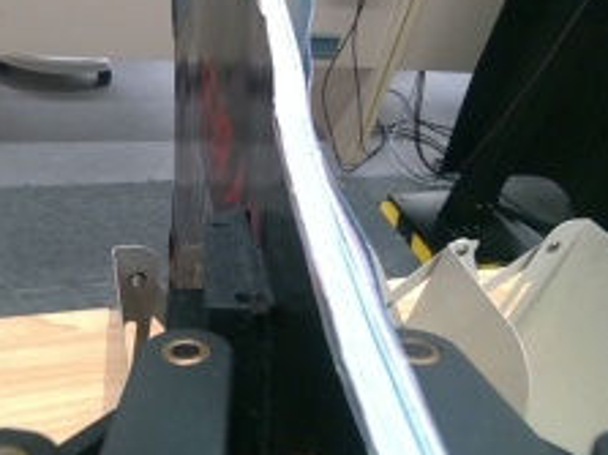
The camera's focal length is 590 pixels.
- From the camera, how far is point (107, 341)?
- 42.4 centimeters
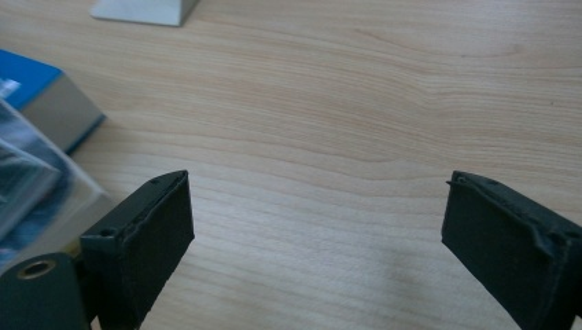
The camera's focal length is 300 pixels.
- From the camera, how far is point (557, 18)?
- 18.6 centimeters
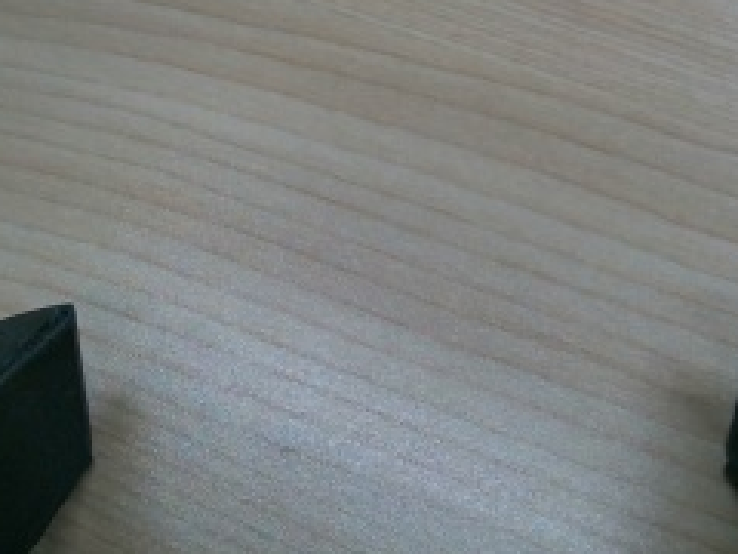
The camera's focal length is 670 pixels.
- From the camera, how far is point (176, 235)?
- 11.2 centimeters
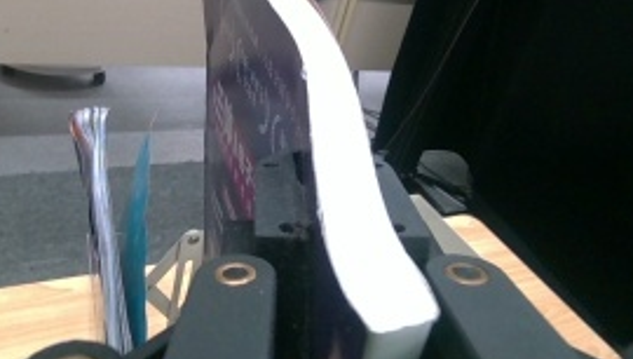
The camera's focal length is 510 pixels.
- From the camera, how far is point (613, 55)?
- 136.1 centimeters
